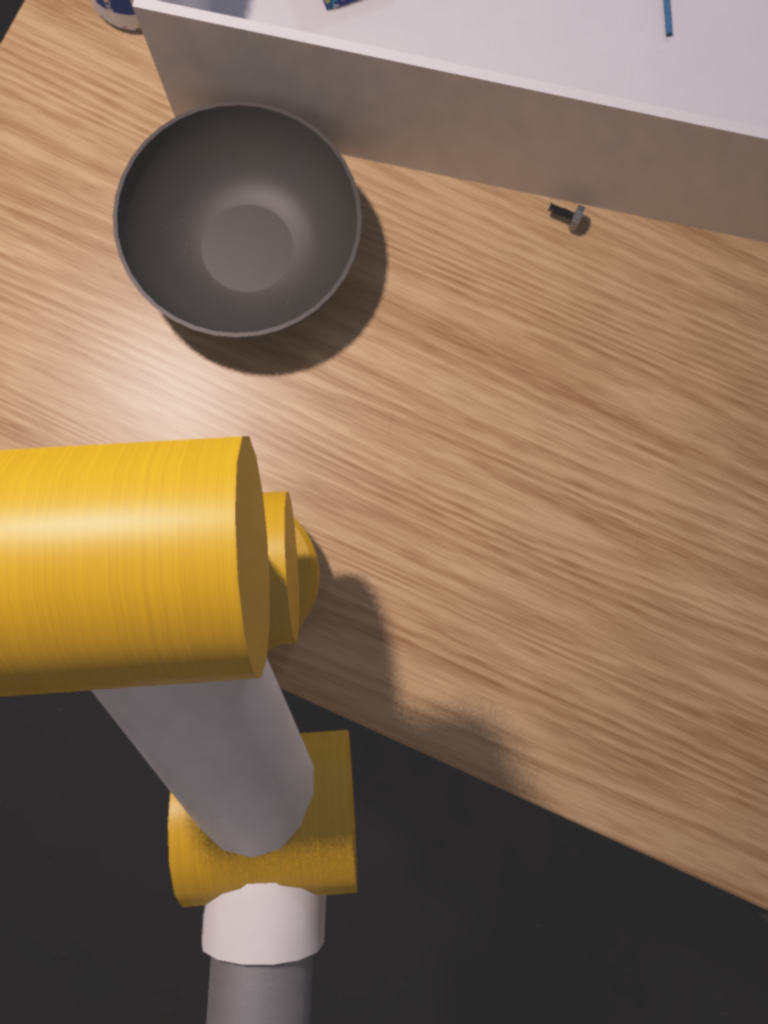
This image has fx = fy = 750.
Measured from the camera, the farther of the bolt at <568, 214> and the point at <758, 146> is the bolt at <568, 214>.
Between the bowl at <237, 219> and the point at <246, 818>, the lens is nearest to the point at <246, 818>.
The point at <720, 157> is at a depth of 0.528 meters.
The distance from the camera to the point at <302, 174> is 0.592 meters.
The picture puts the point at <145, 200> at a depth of 0.575 meters.
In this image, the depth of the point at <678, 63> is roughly 0.632 meters.
